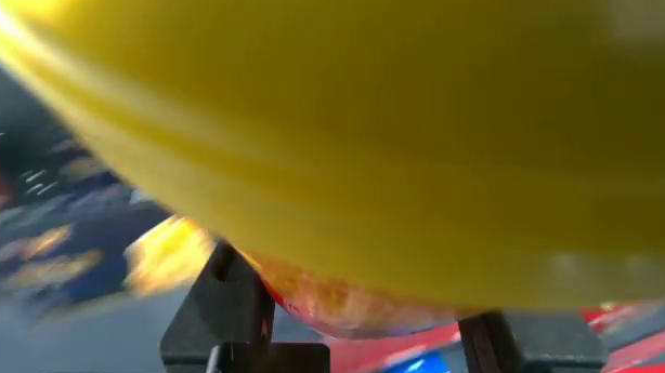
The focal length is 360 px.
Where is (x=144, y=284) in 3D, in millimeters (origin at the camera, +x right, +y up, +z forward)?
(-167, -88, 310)

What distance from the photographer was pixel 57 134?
0.370m

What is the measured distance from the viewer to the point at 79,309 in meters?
0.303

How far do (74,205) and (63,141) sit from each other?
0.524 ft

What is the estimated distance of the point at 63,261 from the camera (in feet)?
0.897

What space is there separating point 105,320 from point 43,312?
5.3 centimetres

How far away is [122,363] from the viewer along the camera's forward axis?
273 millimetres

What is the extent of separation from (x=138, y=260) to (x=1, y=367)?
4.85 inches

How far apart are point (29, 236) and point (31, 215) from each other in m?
0.017

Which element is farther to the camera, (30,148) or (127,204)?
(30,148)

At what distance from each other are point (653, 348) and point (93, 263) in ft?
3.082

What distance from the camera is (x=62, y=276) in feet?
0.920

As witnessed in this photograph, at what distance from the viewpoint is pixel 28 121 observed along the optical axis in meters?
0.358

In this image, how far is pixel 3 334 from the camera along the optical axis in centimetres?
28.3

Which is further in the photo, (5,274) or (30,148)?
(30,148)

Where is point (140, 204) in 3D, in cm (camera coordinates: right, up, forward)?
(-14.5, -1.4, 26.5)

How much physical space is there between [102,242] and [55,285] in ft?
0.195

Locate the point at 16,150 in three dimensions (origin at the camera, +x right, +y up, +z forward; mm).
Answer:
(-329, 37, 363)

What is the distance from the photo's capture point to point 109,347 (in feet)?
0.922

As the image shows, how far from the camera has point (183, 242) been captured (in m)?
0.298
